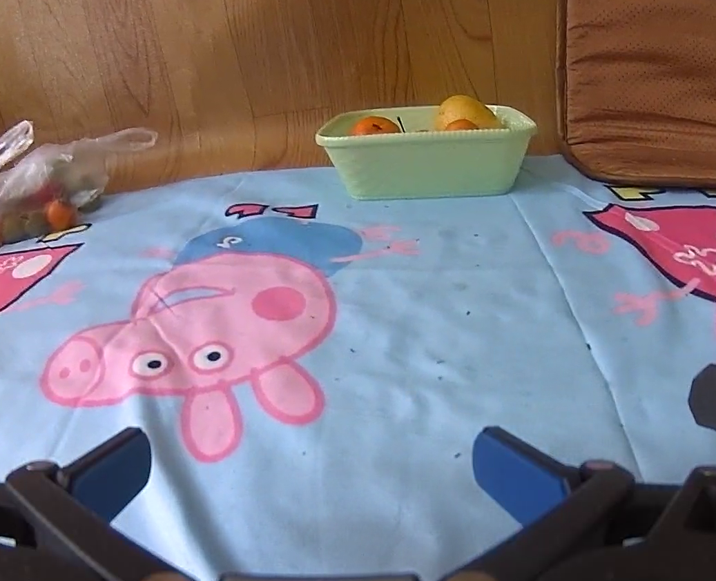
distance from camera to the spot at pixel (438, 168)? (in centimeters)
37.1
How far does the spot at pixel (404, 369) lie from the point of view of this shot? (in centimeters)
21.6
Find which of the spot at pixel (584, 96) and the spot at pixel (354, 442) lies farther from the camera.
spot at pixel (584, 96)
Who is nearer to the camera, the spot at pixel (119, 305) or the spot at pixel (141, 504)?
spot at pixel (141, 504)
